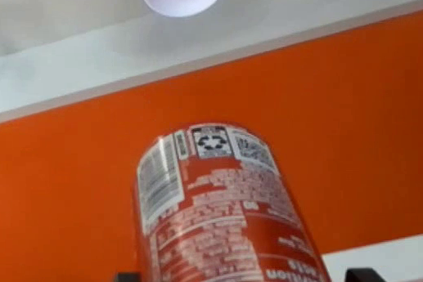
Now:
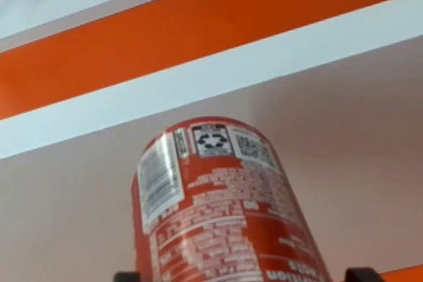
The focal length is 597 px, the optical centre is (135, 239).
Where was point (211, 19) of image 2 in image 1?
[185, 114]
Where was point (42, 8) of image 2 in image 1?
[30, 85]
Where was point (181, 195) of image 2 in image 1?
moved
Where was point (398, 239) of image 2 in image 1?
out of view
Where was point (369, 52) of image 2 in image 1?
out of view
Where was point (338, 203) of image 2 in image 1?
out of view
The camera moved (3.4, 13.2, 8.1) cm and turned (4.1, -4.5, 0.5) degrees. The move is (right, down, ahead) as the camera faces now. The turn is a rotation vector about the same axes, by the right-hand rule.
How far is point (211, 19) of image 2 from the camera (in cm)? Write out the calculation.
In image 1: (185, 114)
Lens distortion: small
Without the rotation = (185, 114) rotated by (-4.1, 4.5, -0.5) degrees = (231, 156)
Shift in y = 156 - 19 = 137 px
Pixels from centre = 156 - 239 = -83 px
Depth = (focal length * move down - pixels from centre * move ahead) / shift = (597 * 13.2 - (-83) * 8.1) / 137 = (7880.4 - (-672.3)) / 137 = 8552.7 / 137 = 62.4 cm
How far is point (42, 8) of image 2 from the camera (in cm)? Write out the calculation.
In image 1: (30, 85)
Lens distortion: small
Without the rotation = (30, 85) rotated by (-4.1, 4.5, -0.5) degrees = (78, 132)
Shift in y = 132 - 8 = 124 px
Pixels from centre = 132 - 239 = -107 px
Depth = (focal length * move down - pixels from centre * move ahead) / shift = (597 * 13.2 - (-107) * 8.1) / 124 = (7880.4 - (-866.7)) / 124 = 8747.1 / 124 = 70.5 cm
